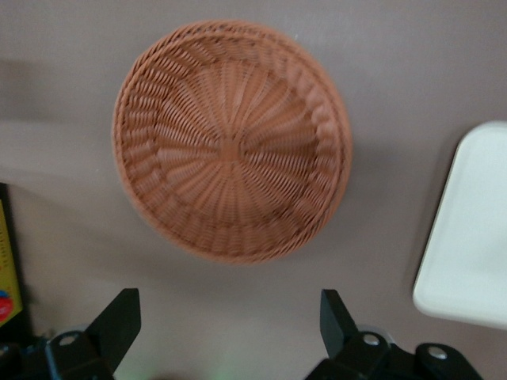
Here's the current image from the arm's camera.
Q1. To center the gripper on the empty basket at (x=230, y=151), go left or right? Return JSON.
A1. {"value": "left"}

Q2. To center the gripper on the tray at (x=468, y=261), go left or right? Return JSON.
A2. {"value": "right"}

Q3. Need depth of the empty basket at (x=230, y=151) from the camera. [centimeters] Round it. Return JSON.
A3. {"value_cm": 42}

